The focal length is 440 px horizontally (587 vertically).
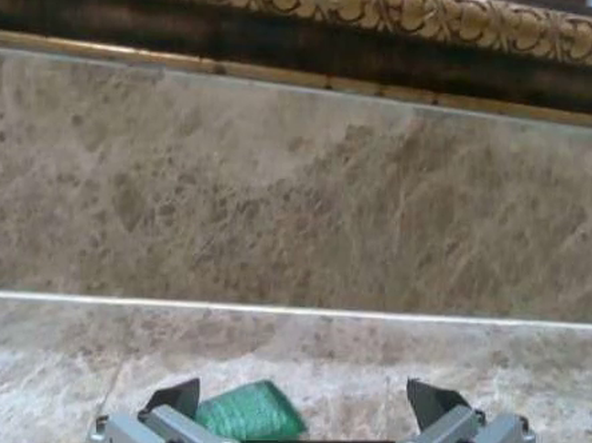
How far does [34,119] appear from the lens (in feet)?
0.868

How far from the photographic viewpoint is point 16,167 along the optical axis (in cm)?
26.9

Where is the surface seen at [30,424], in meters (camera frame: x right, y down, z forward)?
(-0.135, 0.077, 0.211)

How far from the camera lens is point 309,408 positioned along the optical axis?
0.248 metres

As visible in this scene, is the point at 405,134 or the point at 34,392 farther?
the point at 405,134

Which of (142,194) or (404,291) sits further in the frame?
(404,291)

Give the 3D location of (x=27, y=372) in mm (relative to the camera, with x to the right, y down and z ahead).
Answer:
(-152, 64, 237)

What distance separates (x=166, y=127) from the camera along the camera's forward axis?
10.94 inches

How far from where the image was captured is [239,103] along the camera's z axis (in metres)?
0.281

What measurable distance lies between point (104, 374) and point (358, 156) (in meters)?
0.192

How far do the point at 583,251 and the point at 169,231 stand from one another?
31.7 cm

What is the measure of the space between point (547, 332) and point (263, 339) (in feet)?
0.752

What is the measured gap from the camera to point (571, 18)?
0.954 ft

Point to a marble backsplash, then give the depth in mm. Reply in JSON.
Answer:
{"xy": [278, 191], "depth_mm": 299}

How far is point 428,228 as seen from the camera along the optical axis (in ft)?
1.058

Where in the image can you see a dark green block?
(247, 411)

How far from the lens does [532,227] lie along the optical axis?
336 mm

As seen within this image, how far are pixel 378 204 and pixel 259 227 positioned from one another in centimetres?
8.5

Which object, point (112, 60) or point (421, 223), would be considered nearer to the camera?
point (112, 60)
